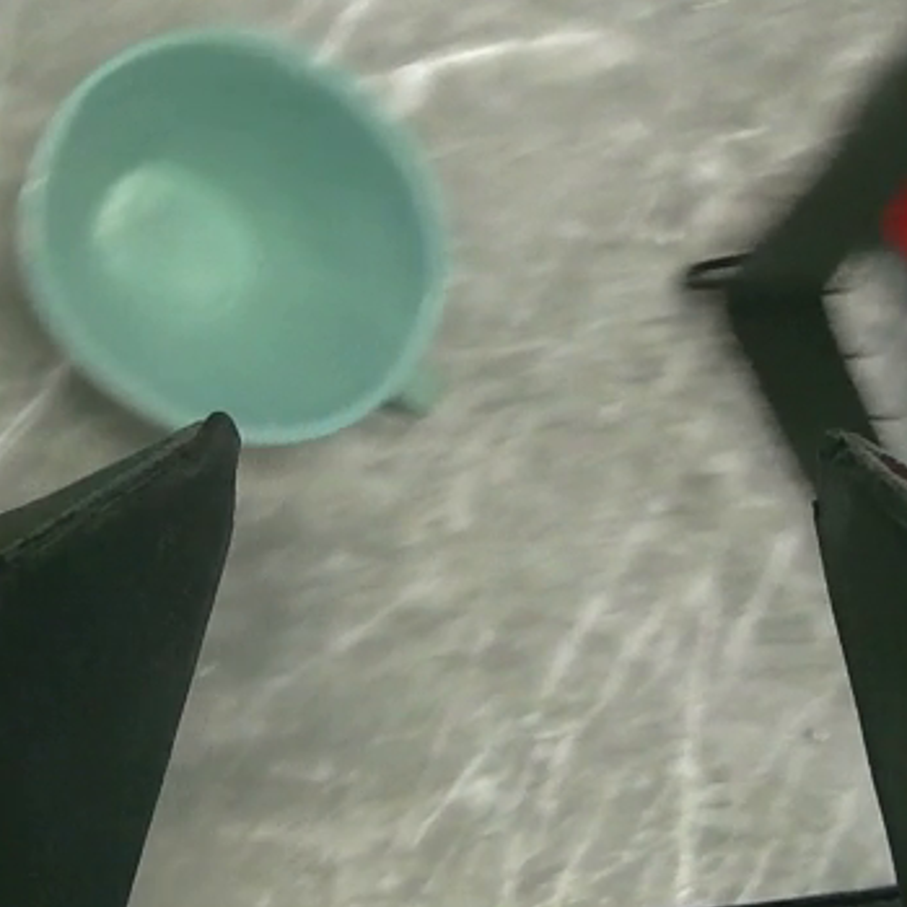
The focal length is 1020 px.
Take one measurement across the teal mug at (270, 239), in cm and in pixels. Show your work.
Real span ≈ 9.5 cm
Edges: (18, 207), (447, 263)
Span in pixels = sqrt((447 - 18)^2 + (263 - 207)^2) = 433 px
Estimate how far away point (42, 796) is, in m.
0.10
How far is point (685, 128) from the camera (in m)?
0.39
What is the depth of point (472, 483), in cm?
33.3
